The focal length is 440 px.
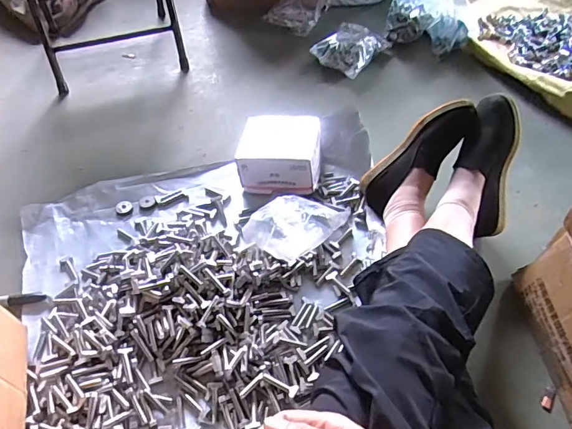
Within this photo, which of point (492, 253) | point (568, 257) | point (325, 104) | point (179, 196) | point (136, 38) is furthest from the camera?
point (136, 38)

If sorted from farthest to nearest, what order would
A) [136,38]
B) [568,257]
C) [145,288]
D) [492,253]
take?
1. [136,38]
2. [492,253]
3. [145,288]
4. [568,257]

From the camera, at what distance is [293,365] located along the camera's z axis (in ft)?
2.143

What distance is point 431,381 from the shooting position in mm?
418

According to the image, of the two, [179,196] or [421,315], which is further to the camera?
[179,196]

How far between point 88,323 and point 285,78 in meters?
0.763

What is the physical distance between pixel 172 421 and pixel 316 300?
0.282m

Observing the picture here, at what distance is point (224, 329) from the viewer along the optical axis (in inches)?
26.61

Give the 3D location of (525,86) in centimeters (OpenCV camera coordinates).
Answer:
(57.3, -30.6, 105.0)

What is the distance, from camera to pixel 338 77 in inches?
43.99

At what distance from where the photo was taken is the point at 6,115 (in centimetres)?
102.9

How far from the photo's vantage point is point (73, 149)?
3.127 feet

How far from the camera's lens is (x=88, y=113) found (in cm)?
104.3

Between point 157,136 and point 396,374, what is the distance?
0.761 m

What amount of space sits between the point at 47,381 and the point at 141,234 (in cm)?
28.4

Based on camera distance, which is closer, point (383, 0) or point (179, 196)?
point (179, 196)

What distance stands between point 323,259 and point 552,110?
686 millimetres

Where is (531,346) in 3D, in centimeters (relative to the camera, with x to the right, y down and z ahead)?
(38.3, 20.6, 68.6)

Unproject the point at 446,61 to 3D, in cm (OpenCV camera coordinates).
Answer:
(44.0, -41.9, 120.4)

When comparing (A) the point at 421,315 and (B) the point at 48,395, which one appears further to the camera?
(B) the point at 48,395

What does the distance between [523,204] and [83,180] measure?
0.885 meters

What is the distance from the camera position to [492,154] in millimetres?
730

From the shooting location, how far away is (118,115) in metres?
1.039
